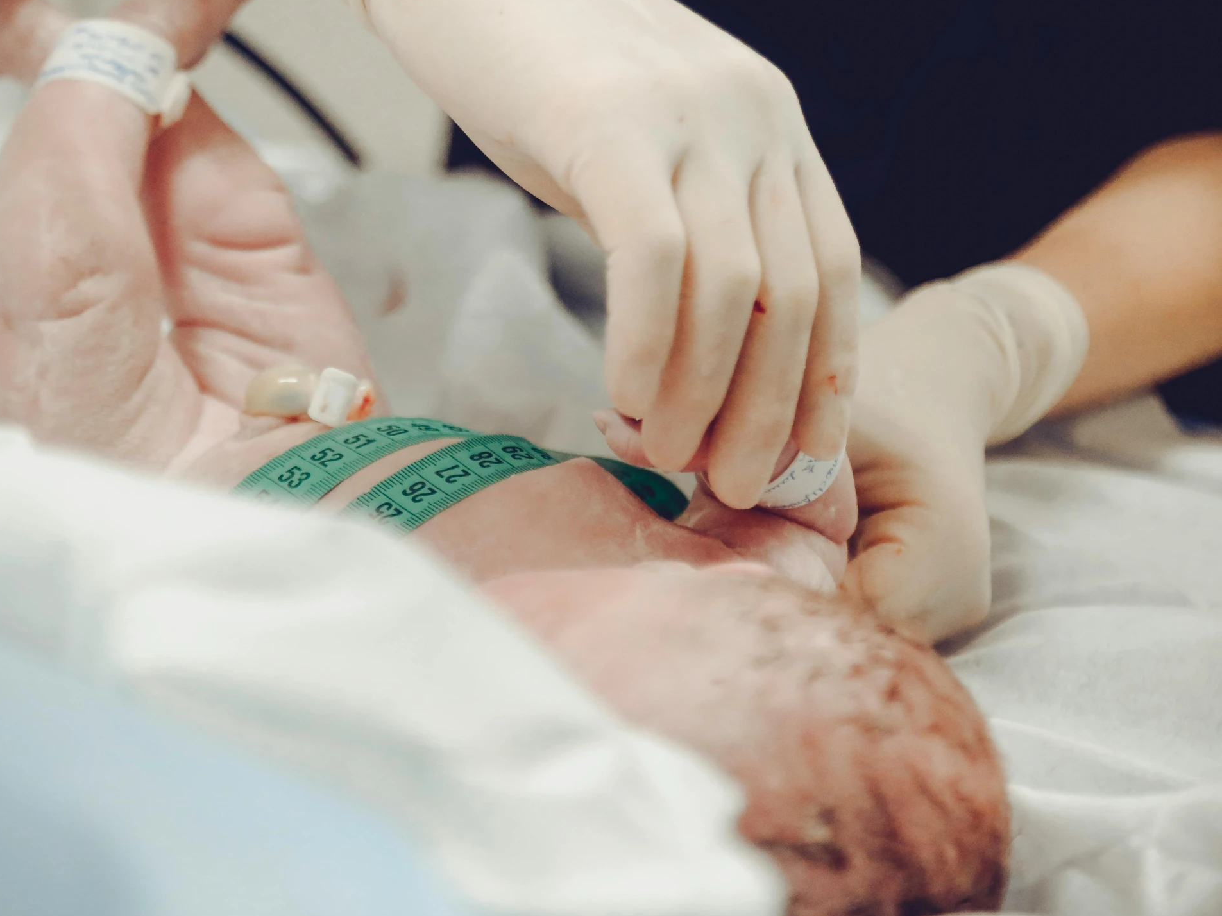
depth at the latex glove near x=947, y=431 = 36 cm
